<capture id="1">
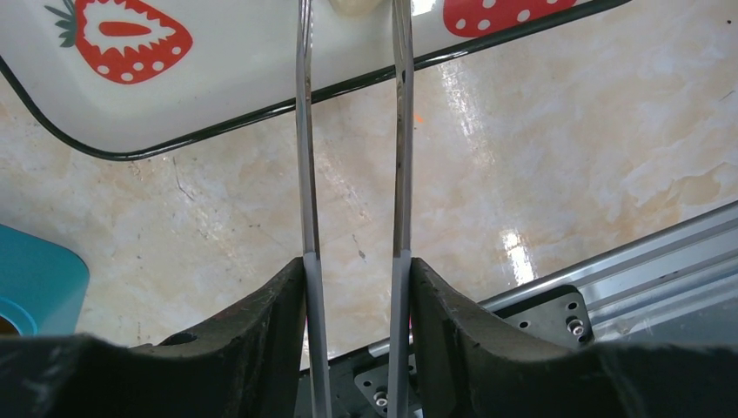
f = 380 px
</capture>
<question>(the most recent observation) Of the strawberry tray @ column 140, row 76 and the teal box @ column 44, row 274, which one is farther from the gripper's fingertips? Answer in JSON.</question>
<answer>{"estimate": "teal box"}</answer>
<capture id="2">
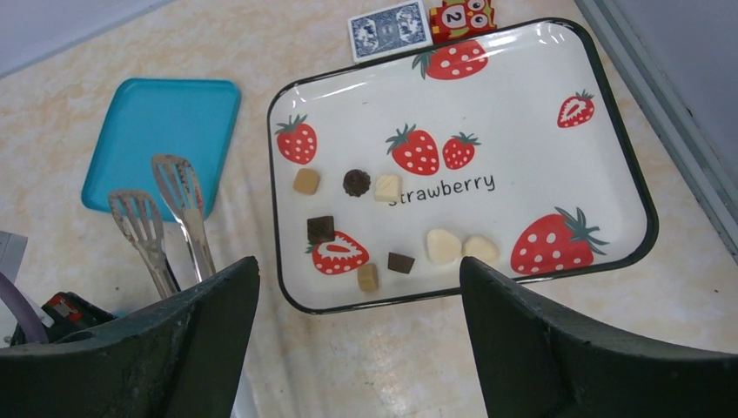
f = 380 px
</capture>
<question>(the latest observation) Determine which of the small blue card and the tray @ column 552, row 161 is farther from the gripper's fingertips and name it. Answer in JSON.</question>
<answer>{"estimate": "small blue card"}</answer>
